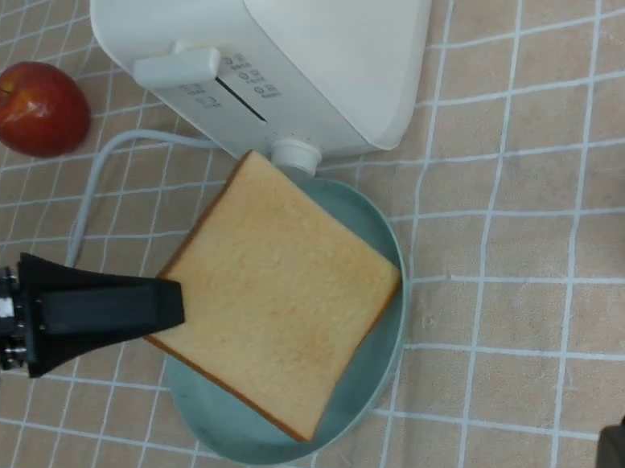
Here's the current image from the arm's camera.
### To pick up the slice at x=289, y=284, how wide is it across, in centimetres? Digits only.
11.1

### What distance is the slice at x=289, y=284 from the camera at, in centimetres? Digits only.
39.7

